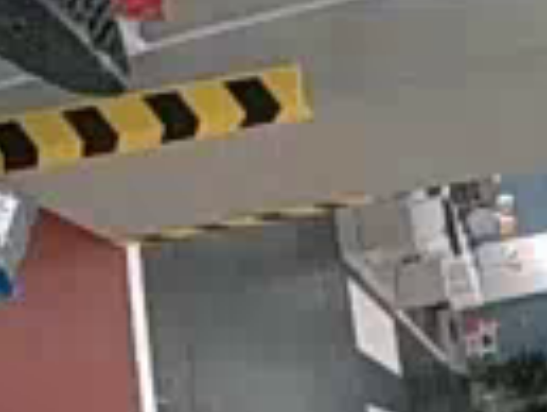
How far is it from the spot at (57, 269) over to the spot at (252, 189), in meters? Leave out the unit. 0.56
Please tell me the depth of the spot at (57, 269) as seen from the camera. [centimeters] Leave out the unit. 266
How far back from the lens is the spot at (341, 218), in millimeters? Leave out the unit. 6888
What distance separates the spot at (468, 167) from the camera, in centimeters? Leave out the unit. 266
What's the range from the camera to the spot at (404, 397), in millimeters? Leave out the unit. 8348
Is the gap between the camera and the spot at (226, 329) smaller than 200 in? yes
